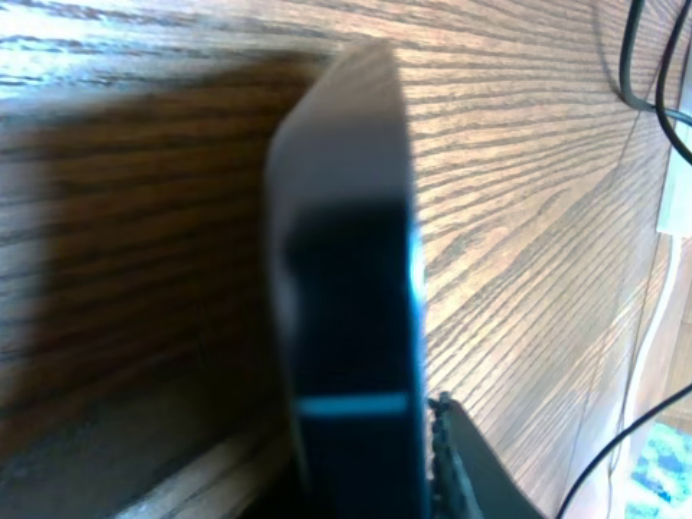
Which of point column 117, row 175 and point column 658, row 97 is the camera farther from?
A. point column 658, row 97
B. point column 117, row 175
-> A
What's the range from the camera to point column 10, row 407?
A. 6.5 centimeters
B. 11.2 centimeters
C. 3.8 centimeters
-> A
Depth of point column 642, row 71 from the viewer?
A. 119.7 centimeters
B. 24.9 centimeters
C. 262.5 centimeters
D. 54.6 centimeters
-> B
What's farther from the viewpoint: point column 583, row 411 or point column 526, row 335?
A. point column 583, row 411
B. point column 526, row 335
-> A
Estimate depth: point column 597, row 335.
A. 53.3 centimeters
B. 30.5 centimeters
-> B
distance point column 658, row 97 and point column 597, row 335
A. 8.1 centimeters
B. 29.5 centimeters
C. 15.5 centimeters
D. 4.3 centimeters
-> C
